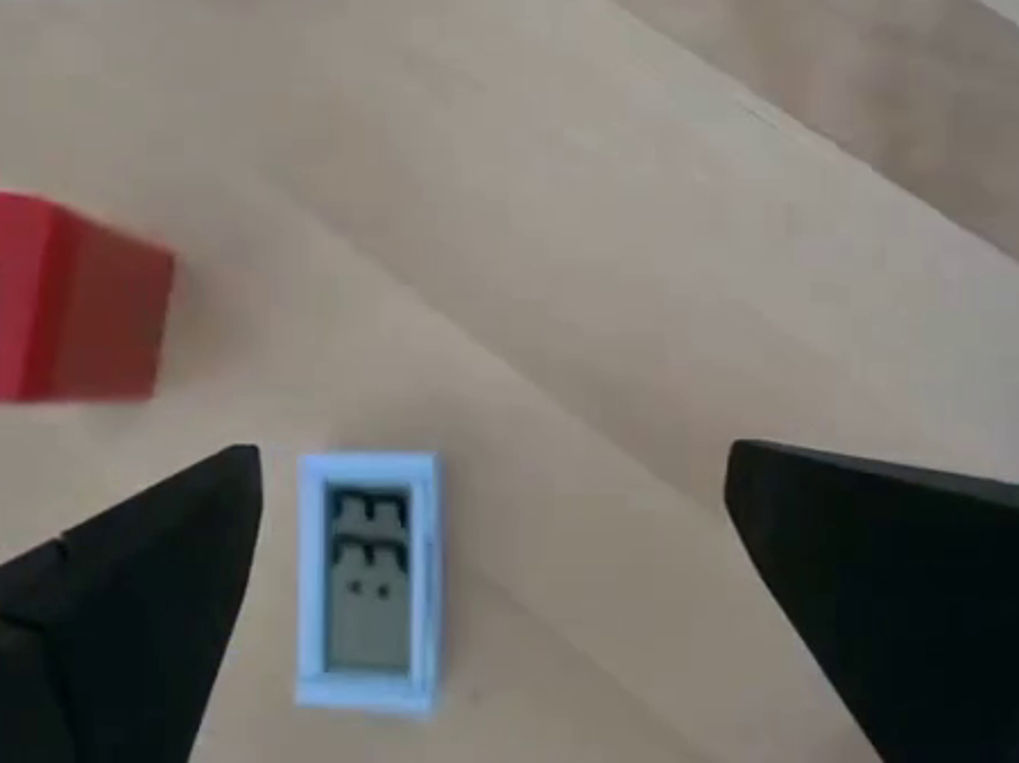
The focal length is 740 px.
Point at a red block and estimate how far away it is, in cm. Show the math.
Pixel: (46, 288)
Opposite edges: (28, 400), (62, 206)
Span in pixels = sqrt((62 - 28)^2 + (400 - 206)^2) = 197 px
Actual span: about 4.3 cm
Depth = focal length * actual span / span in pixels = 740 * 4.3 / 197 = 16.2 cm
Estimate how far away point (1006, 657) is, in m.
0.063
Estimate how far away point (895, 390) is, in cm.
17.8
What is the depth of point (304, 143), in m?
0.205
